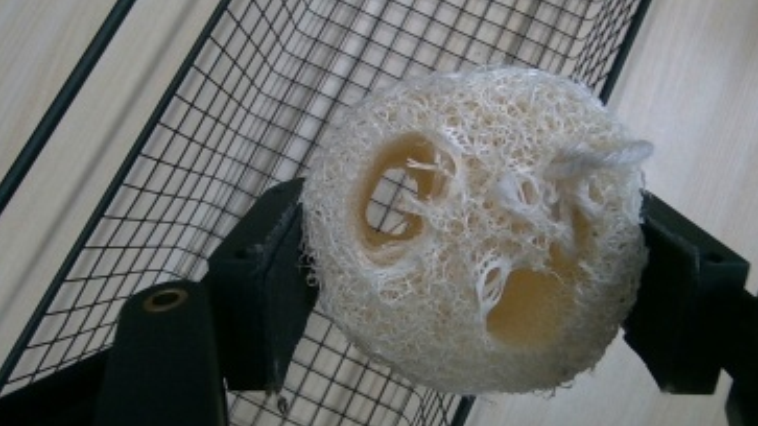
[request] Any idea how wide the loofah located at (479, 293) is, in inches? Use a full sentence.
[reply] The estimated width of the loofah located at (479, 293) is 2.3 in.
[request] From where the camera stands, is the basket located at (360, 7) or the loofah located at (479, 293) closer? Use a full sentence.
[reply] The nearer to the camera, of the basket located at (360, 7) and the loofah located at (479, 293), is the loofah.
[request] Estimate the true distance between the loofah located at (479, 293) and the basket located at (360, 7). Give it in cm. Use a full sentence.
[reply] The basket located at (360, 7) lies at a distance from the loofah located at (479, 293) of about 21.5 cm.
